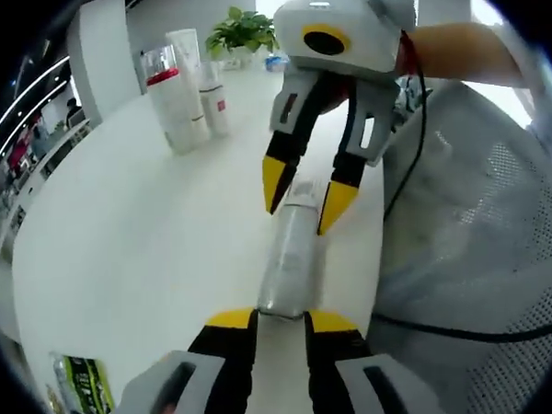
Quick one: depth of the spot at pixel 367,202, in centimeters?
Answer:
The camera is 18.6 centimeters from the spot at pixel 367,202.
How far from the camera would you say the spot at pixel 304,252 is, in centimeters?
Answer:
That's 12.8 centimeters.
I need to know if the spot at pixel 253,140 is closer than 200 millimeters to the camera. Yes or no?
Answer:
No
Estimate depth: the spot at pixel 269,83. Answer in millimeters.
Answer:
The depth is 505 millimeters.
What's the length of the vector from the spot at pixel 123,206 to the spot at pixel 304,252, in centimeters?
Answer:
I'd say 23.8 centimeters.
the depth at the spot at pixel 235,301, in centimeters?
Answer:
Its depth is about 13.0 centimeters.
